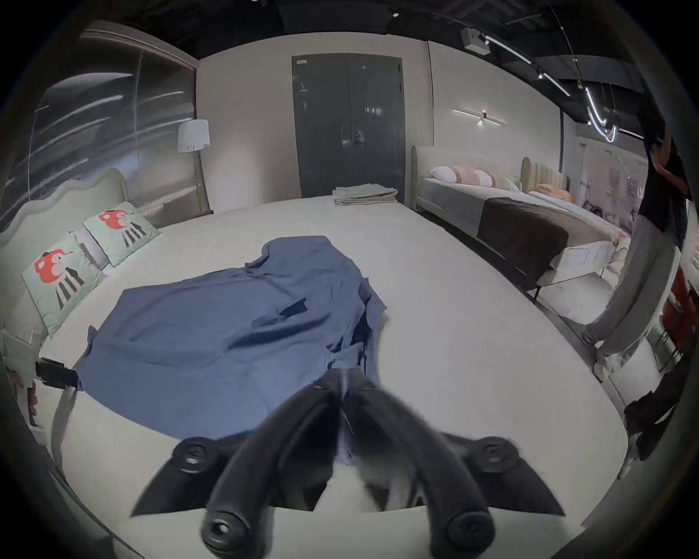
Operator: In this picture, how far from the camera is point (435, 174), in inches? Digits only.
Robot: 89.3
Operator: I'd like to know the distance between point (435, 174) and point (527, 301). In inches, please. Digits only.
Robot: 99.4
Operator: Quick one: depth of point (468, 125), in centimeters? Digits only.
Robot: 219.5
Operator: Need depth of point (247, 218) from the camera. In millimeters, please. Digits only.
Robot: 849
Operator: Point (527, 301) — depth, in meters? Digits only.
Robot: 0.304
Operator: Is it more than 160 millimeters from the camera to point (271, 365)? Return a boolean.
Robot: true
